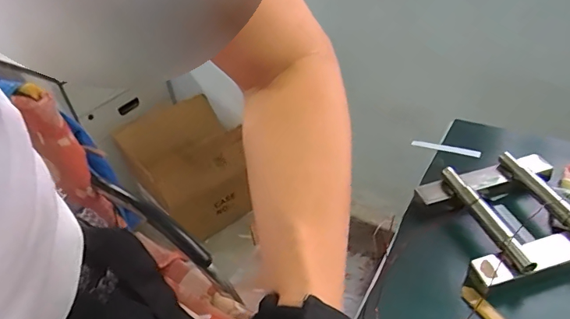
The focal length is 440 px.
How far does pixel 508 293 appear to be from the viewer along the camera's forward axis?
46.9cm

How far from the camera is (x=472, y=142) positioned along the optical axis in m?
0.731

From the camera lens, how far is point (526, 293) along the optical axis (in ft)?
1.557

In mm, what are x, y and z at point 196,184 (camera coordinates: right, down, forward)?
(-314, 88, 1586)

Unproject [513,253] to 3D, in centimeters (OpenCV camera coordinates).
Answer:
(26.0, 10.7, 47.6)

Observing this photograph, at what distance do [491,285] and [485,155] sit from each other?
25.4cm

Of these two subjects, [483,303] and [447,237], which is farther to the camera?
[447,237]

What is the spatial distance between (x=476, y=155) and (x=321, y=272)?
1.749 feet

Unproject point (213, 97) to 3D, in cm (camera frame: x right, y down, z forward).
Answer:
(-26.5, -23.2, 165.7)

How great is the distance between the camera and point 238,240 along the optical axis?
150.8cm

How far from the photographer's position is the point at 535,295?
47.5 cm

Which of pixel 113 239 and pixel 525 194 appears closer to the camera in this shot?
pixel 113 239

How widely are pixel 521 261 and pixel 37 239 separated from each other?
0.461 m

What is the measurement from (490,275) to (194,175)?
1.250 metres

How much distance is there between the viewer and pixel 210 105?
1690 millimetres

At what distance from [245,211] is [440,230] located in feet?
3.372

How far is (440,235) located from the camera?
1.793ft

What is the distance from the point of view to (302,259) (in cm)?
22.4

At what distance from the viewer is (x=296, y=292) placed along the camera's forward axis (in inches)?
8.70

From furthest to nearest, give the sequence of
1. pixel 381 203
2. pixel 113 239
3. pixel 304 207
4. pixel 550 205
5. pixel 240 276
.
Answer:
pixel 381 203
pixel 240 276
pixel 550 205
pixel 113 239
pixel 304 207

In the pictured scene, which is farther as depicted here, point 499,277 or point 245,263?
point 245,263

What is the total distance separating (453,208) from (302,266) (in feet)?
1.369

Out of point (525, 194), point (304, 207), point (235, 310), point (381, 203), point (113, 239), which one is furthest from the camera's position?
point (381, 203)
